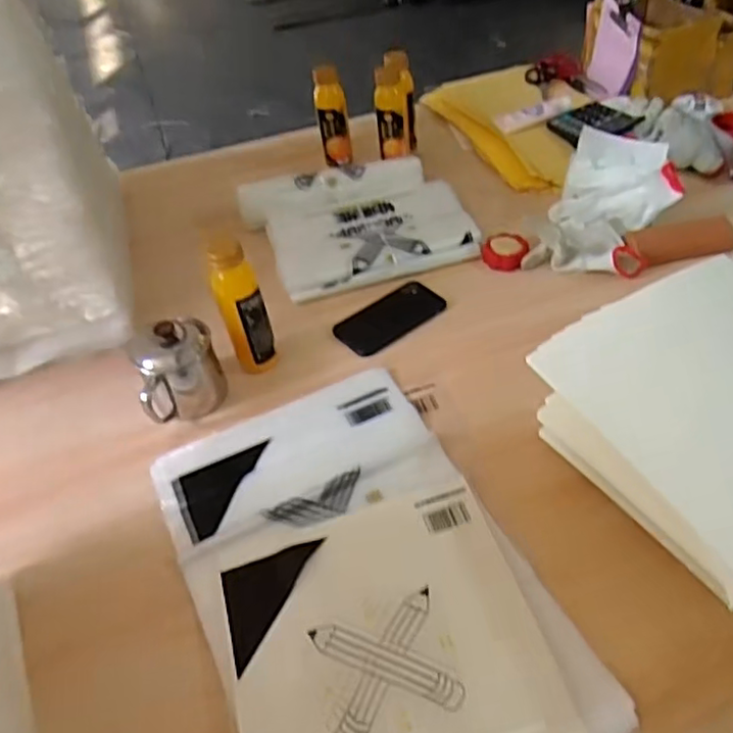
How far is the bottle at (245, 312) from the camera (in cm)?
76.9
